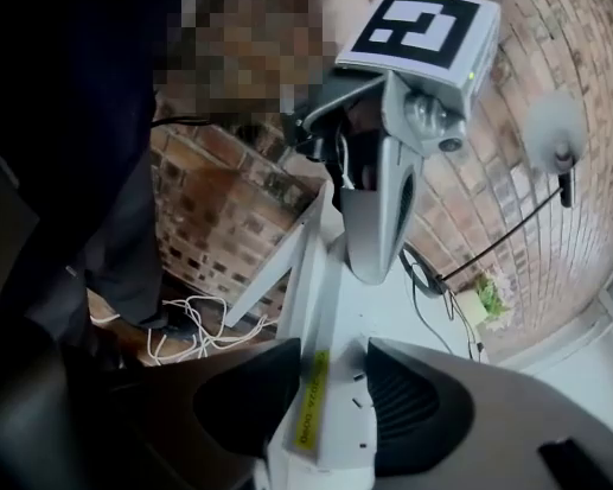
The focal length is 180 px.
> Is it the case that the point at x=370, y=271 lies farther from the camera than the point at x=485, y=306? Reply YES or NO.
NO
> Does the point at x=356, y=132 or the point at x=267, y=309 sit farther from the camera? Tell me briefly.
Looks like the point at x=267, y=309.
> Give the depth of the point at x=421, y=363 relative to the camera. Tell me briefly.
The depth is 44 mm.
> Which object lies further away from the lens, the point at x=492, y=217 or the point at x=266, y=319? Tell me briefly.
That would be the point at x=266, y=319.
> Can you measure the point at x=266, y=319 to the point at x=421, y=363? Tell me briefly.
~761 mm
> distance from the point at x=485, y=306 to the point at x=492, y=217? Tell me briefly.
Around 308 mm, point to point.
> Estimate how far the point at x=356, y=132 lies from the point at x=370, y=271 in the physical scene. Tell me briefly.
It's about 99 mm.
